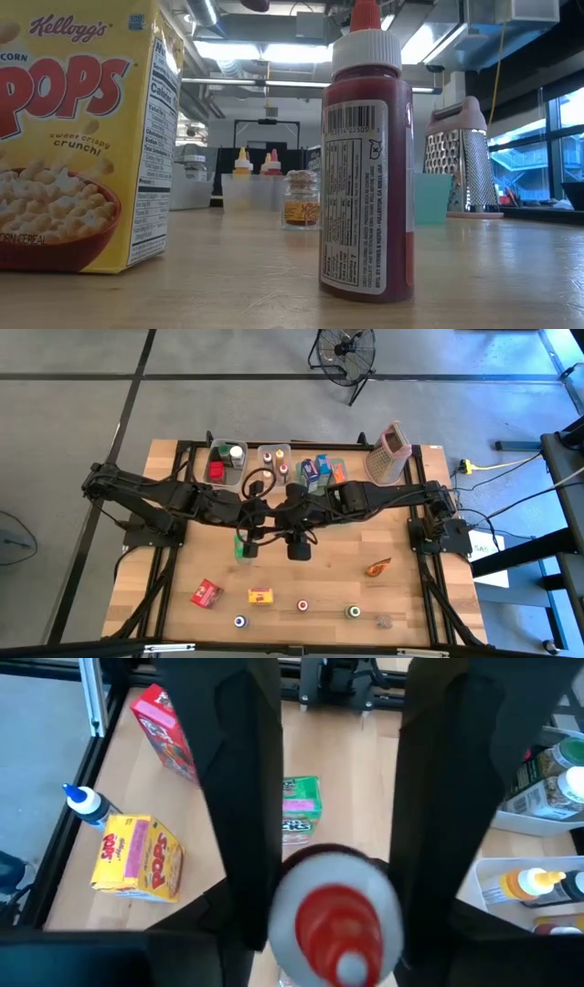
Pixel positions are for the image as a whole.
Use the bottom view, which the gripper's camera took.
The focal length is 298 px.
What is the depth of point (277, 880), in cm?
6.9
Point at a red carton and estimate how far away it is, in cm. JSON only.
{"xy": [166, 720], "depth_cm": 32.8}
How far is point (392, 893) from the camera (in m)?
0.06
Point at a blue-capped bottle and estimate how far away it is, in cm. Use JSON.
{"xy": [86, 802], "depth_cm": 31.6}
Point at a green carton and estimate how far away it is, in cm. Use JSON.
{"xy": [300, 806], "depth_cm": 29.7}
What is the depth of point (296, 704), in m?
0.51
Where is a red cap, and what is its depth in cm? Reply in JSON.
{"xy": [342, 923], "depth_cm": 5.4}
